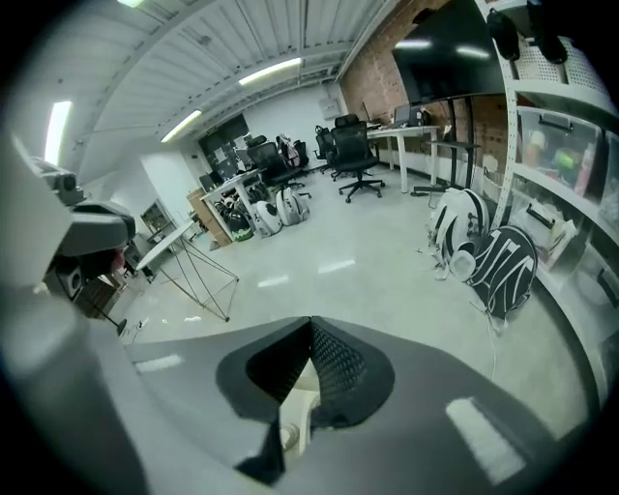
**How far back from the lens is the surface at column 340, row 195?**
Approximately 2.09 meters.

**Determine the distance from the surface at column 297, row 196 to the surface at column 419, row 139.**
About 1.95 meters.

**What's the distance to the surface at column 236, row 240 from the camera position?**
It's about 1.93 meters away.

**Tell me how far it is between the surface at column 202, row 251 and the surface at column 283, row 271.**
About 1.92 meters, straight-line.

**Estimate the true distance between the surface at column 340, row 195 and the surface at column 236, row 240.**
Approximately 1.65 meters.

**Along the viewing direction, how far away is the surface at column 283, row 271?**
1.18 meters or so.

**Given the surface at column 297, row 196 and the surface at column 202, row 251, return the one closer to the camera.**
The surface at column 297, row 196 is the nearer one.

